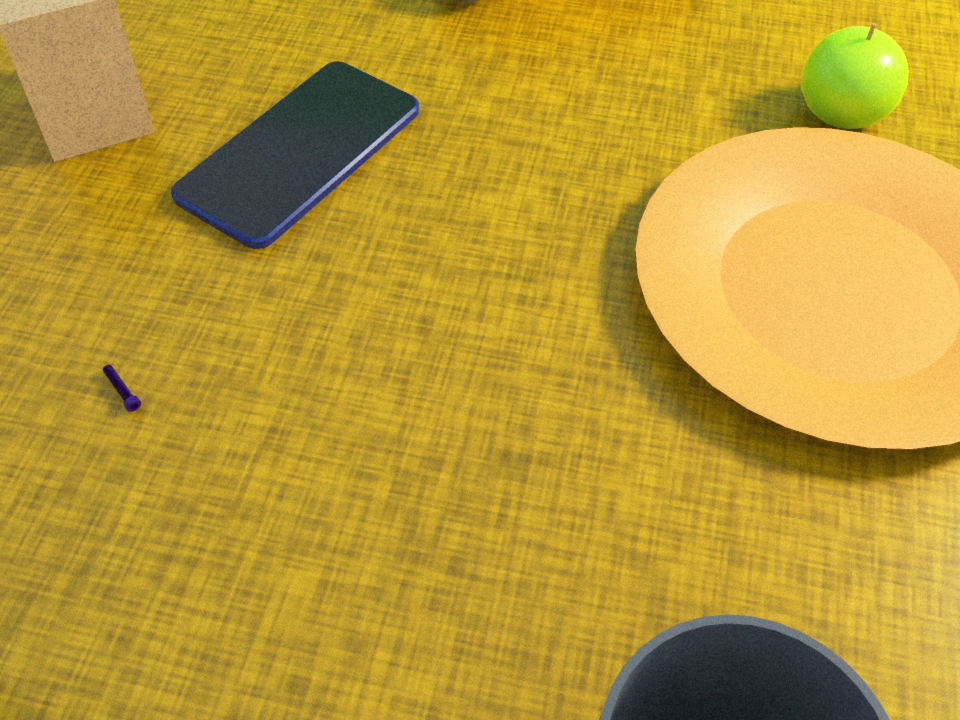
Operator: Estimate how far the bolt near [122, 389] lies from point [782, 707] in the physical scene. [cm] A rough figure will do.
Robot: 33 cm.
Operator: If I'm looking through this camera, how far away is the plate near [815, 282]? [cm] A rough figure will do.
Robot: 56 cm.
Operator: Which is closer to the camera if you compare the phone near [294, 154] and the bolt near [122, 389]?
Robot: The bolt.
